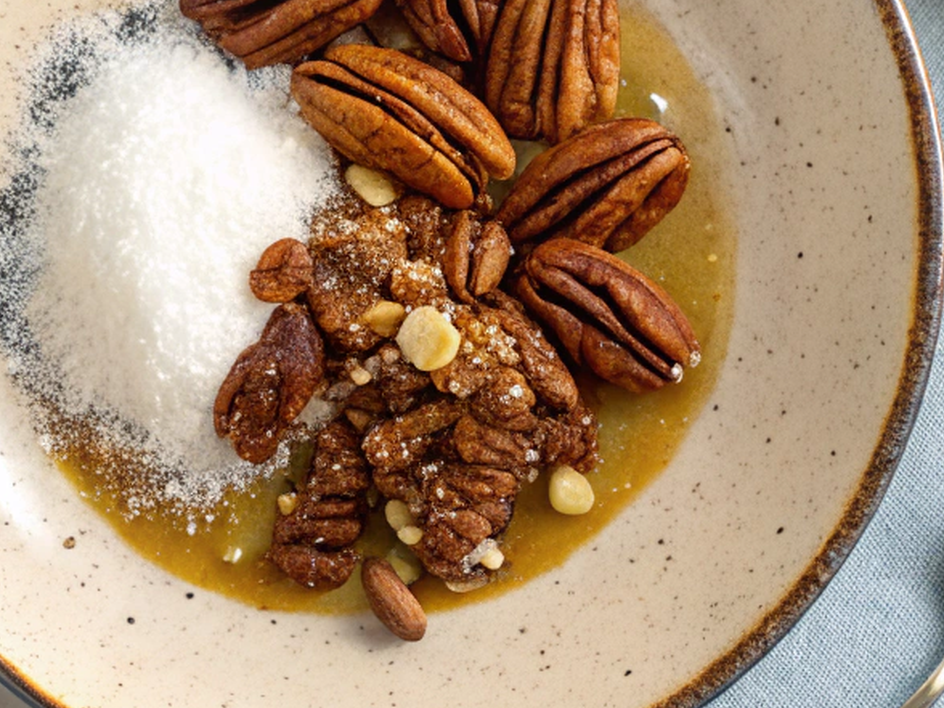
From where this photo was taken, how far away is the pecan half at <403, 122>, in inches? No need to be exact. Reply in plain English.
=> Close to 13 in.
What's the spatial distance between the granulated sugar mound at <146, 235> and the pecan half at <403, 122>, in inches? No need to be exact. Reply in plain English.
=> Estimated: 2 in.
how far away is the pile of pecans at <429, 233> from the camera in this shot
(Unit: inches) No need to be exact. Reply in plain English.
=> That's 14 in.
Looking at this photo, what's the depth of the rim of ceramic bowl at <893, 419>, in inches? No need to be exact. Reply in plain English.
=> 13 in, roughly.
